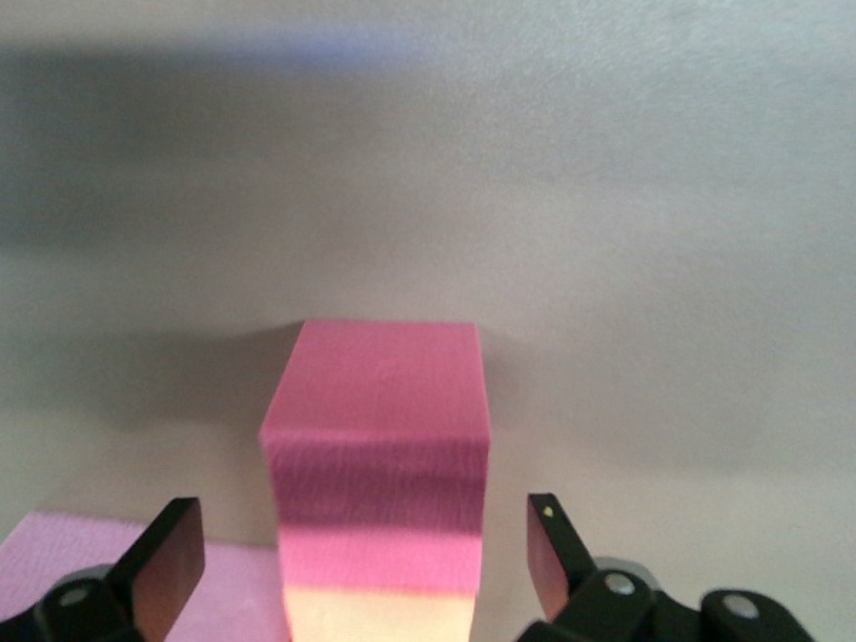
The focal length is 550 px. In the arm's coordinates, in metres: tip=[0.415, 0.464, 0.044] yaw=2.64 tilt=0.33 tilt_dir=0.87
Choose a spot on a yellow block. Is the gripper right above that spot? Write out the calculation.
Yellow block: pixel (324, 614)
Going straight down, the gripper lands at: (366, 502)
Error right in the picture: about -0.013 m
Error up in the picture: about -0.035 m
Picture right, in the arm's axes = (cos(yaw), sin(yaw)) = (cos(2.64), sin(2.64)) = (-0.877, 0.481)
Picture up, in the arm's axes = (-sin(yaw), cos(yaw)) = (-0.481, -0.877)
Move = error right * picture right + error up * picture up = -0.013 * (-0.877, 0.481) + (-0.035) * (-0.481, -0.877) = (0.028, 0.024) m
Goal = tip + move = (0.415, 0.464) + (0.028, 0.024) = (0.443, 0.488) m
Length of the move = sqrt(0.028^2 + 0.024^2) = 0.037 m
Lined up (within 0.02 m)? 0.037 >= 0.02, so no
